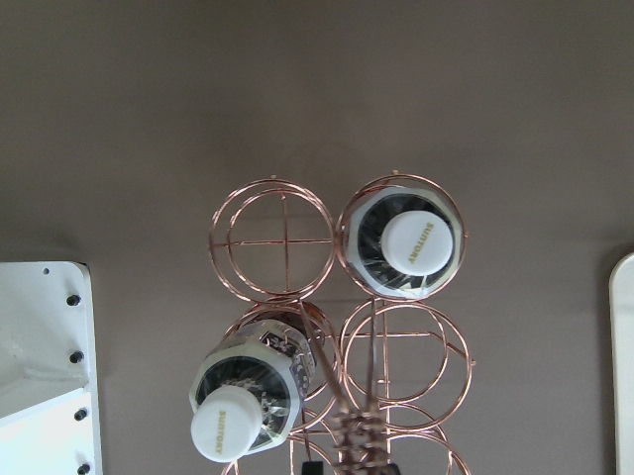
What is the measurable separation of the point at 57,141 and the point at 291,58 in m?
0.249

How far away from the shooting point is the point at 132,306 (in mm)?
470

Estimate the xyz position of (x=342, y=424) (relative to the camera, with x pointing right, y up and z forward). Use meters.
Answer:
(0.015, -0.113, 0.283)

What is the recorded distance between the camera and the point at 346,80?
0.445 m

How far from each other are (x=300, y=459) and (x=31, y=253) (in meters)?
0.346

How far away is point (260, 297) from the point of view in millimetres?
459

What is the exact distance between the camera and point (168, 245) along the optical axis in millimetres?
464

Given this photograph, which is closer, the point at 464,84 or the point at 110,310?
the point at 464,84

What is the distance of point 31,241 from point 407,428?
42.4cm

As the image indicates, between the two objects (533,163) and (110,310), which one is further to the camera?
(110,310)

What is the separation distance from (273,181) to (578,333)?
0.332m

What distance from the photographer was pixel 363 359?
0.462 meters

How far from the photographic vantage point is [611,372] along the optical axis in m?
0.450

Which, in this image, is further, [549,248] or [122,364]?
[122,364]

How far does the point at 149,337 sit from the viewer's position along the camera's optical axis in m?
0.471

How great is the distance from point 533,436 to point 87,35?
0.596 meters

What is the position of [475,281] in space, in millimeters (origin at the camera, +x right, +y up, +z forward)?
(154, -40, 451)

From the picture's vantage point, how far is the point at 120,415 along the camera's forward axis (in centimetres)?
47.9

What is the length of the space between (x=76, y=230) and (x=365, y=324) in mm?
306

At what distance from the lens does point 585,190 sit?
43.9 cm

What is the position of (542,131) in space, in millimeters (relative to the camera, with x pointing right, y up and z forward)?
(214, 104, 438)
